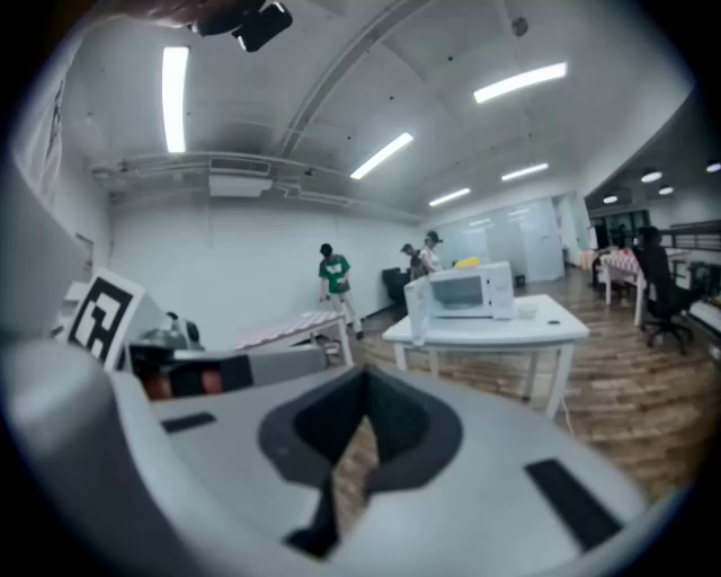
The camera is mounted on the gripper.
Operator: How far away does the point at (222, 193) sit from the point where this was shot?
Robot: Around 2.11 meters
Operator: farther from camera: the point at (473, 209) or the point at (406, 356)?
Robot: The point at (473, 209)
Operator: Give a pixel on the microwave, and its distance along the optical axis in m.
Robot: (468, 292), 0.98 meters
